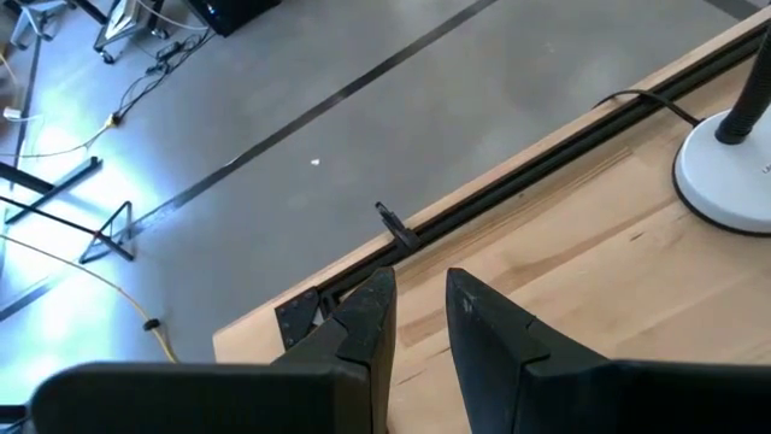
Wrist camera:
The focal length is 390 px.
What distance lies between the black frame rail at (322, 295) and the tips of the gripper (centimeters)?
37.7
